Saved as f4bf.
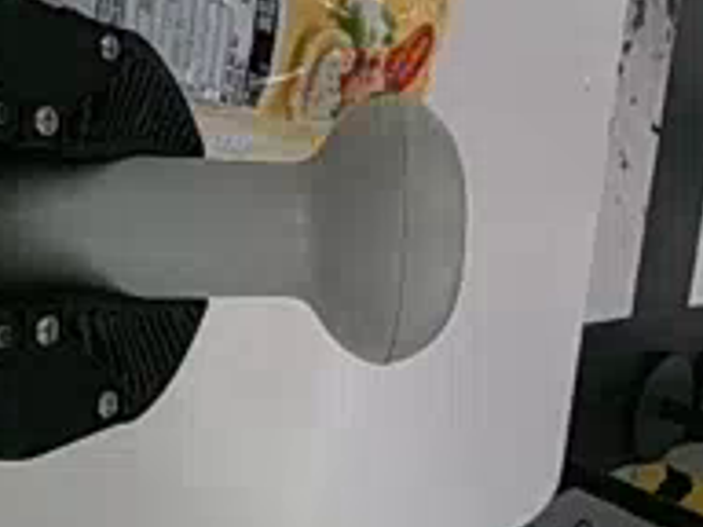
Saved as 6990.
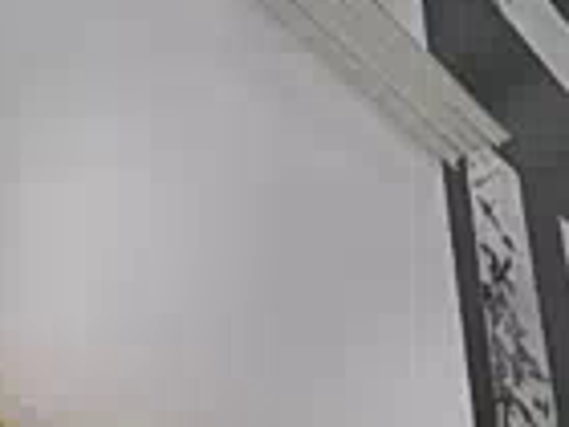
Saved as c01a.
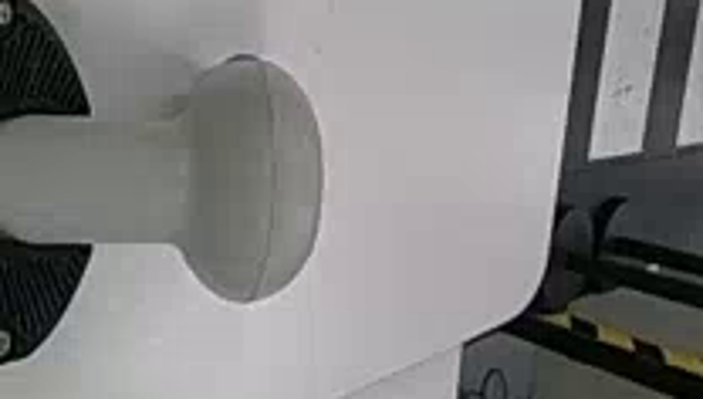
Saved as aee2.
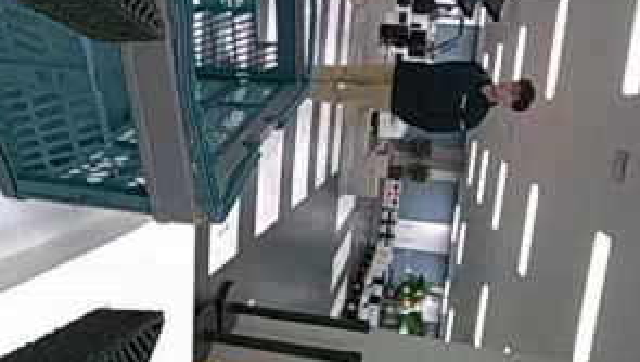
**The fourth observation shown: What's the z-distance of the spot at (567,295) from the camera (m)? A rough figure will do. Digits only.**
4.5

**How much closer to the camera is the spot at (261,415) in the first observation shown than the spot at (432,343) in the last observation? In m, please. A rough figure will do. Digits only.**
2.6

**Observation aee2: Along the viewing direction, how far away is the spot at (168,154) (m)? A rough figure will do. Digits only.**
0.3

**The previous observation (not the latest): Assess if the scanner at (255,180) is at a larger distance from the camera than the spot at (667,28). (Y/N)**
N.

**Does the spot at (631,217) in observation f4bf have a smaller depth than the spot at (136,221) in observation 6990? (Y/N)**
N.

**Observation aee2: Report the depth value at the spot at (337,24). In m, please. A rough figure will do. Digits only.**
5.3

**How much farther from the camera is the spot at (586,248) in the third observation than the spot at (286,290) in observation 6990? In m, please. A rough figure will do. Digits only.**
1.8

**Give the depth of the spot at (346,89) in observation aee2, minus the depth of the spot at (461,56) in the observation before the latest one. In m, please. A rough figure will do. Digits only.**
3.2

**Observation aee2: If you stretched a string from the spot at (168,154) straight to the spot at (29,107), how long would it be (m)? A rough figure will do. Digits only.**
0.1

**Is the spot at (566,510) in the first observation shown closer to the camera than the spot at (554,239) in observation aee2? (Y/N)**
Y.

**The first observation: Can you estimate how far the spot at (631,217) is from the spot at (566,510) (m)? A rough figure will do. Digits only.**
0.8

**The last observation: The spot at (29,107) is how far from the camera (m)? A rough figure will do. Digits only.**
0.3

